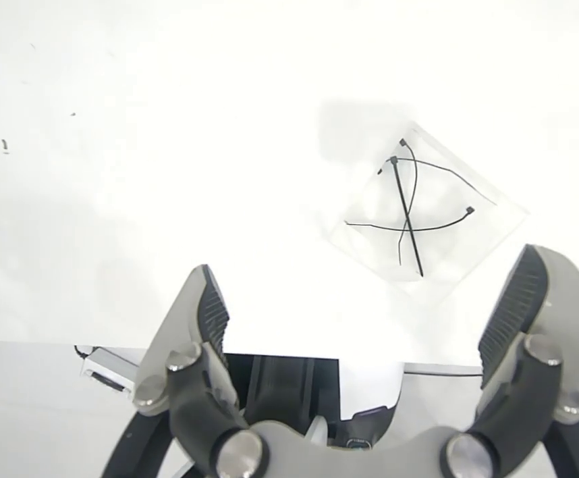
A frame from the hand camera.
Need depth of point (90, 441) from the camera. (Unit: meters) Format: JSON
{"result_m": 1.838}

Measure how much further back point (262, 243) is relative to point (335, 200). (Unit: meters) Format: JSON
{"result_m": 0.035}

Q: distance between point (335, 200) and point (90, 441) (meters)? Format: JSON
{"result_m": 2.205}

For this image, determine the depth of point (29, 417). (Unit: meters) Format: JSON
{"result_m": 1.887}

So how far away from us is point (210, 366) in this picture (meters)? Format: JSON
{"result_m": 0.088}

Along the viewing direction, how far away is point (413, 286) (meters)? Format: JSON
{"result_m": 0.238}

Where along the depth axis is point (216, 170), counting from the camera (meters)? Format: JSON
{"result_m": 0.258}

